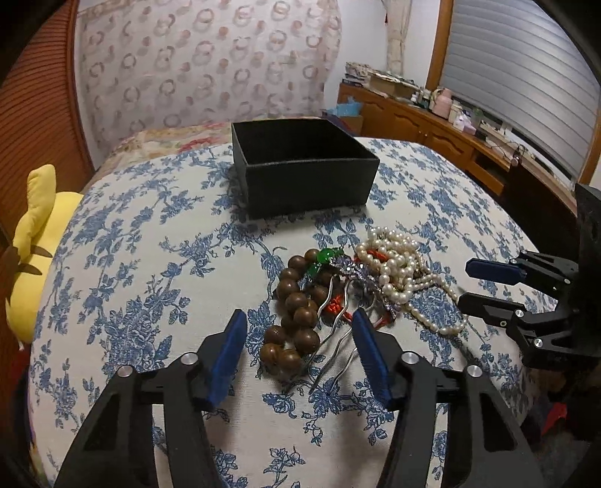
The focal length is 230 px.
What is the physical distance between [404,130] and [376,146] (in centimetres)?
137.6

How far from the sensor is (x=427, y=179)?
31.7 cm

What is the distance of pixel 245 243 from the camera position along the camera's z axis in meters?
0.191

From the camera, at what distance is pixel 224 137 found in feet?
3.478

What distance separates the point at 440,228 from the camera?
0.234 m

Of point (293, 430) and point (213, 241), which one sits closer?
point (293, 430)

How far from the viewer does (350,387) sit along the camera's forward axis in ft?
0.400

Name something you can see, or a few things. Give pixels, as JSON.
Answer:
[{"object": "pearl necklace", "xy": [398, 274]}, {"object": "wooden bead bracelet", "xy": [291, 312]}]

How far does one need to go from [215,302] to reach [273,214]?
10.0cm

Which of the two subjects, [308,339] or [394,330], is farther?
[394,330]

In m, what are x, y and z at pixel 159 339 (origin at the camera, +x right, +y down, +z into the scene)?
(-0.095, 0.057, 0.128)

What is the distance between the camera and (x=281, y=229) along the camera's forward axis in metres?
0.206

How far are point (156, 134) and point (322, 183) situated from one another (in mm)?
1330

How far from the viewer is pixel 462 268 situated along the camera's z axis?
19.6 centimetres

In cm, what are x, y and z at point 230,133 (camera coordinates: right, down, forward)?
(-38.3, -66.5, 110.1)

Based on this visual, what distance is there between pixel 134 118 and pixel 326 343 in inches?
88.05

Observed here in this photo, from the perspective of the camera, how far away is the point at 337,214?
22.7cm

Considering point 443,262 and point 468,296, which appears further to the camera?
point 443,262
